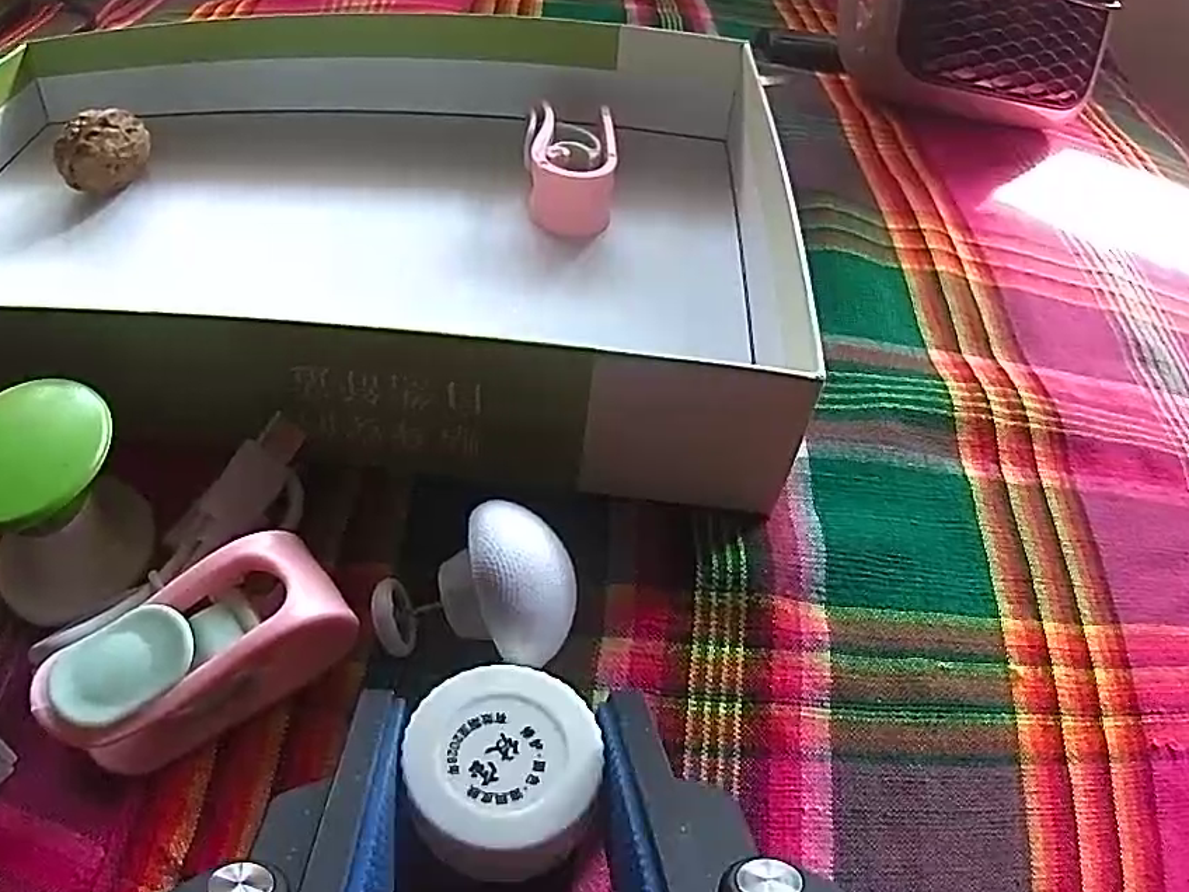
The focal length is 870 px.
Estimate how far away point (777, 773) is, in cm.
12.5
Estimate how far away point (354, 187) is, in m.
0.225
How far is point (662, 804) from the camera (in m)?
0.093
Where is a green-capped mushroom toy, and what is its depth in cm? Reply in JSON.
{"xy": [25, 453], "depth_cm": 12.6}
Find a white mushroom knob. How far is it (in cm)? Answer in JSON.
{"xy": [520, 579], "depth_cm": 12.2}
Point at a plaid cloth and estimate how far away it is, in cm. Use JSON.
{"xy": [1130, 572], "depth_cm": 14.7}
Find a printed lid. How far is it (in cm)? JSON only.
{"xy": [502, 765], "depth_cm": 10.9}
